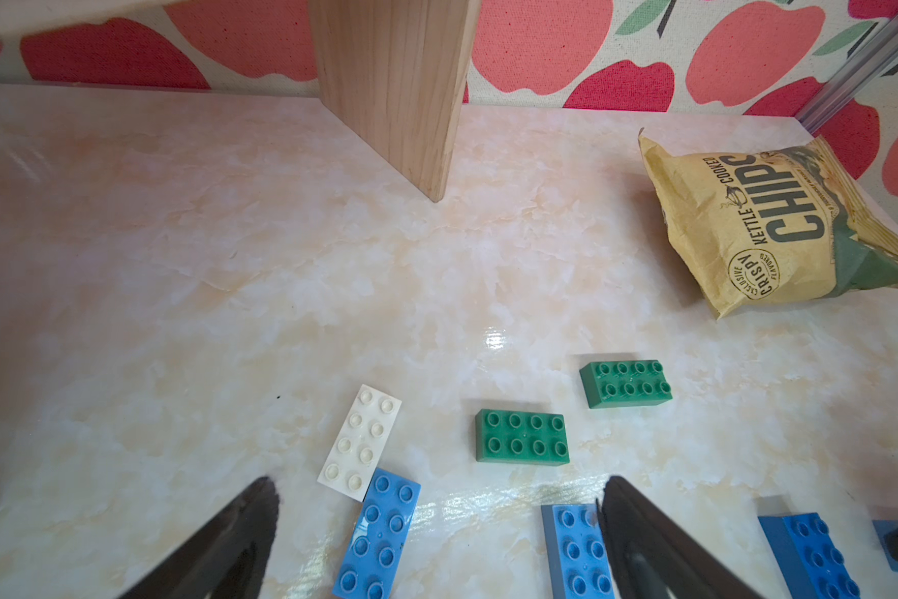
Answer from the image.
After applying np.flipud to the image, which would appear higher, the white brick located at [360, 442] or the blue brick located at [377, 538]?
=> the blue brick
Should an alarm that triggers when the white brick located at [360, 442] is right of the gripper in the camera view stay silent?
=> yes
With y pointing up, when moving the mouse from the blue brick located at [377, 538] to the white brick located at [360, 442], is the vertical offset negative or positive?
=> positive
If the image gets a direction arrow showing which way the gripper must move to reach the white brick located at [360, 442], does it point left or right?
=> left
